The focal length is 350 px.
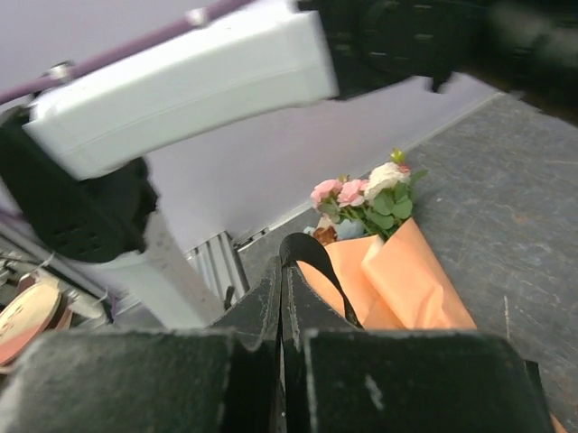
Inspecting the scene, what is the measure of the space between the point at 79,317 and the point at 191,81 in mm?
770

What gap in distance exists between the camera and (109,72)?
0.665 ft

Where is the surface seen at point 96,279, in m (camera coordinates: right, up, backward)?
(-0.402, -0.130, -0.738)

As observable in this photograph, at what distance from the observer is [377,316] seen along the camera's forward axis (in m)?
0.449

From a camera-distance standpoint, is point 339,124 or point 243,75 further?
point 339,124

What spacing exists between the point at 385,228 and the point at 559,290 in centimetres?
24.0

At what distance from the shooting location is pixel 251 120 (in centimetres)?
65.8

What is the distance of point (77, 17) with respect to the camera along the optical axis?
1.558ft

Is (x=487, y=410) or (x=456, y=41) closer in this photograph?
(x=487, y=410)

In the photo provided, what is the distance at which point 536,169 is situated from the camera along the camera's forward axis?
22.83 inches

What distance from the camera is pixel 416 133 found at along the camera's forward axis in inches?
31.68

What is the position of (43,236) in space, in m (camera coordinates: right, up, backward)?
(-0.174, -0.014, -0.250)

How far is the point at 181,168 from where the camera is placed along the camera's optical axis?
26.36 inches

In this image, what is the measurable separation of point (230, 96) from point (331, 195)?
478 mm

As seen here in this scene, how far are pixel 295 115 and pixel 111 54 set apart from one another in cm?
49.1

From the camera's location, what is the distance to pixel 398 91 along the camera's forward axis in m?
0.726

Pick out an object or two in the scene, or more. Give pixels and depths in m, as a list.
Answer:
- flowers [361,200]: 0.620 m

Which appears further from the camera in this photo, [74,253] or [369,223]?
[369,223]
